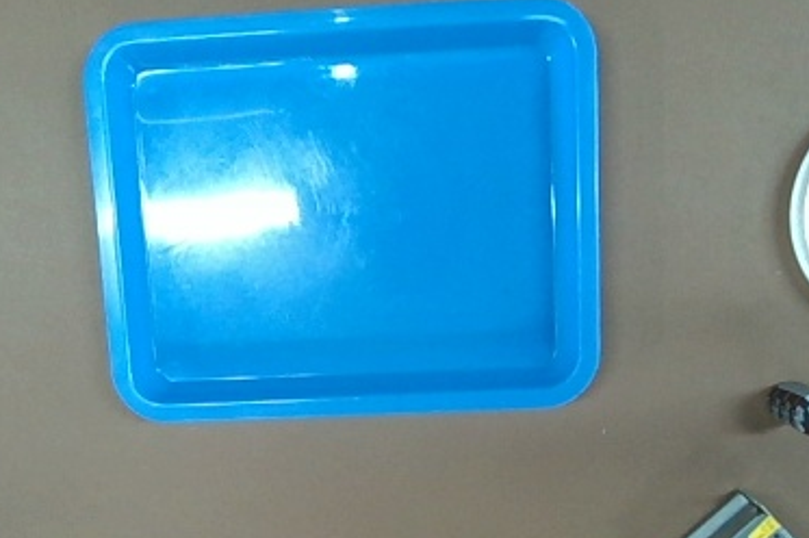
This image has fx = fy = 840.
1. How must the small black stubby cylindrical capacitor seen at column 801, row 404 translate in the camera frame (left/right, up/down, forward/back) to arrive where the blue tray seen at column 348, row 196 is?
Left: 29.9 cm, up: 14.4 cm, forward: 3.4 cm.
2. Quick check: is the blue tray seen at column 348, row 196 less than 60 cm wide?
Yes.
